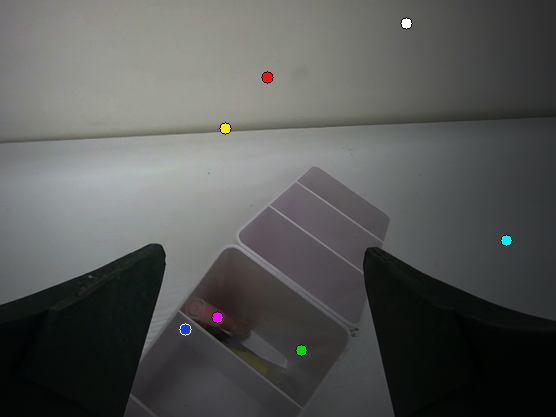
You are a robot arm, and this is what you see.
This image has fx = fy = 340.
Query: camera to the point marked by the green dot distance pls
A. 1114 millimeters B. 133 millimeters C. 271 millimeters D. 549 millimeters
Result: C.
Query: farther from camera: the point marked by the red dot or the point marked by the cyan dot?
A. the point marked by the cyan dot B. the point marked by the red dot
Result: A.
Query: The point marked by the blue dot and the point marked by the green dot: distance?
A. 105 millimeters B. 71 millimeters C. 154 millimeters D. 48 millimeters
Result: A.
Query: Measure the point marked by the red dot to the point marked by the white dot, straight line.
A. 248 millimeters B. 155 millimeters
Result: B.
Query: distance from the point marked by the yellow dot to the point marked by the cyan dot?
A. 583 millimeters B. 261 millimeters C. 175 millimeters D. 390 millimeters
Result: D.
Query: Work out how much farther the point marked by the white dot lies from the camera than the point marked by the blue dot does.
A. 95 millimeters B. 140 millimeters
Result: B.
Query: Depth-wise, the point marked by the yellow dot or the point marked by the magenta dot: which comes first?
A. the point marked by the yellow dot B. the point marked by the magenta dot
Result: B.
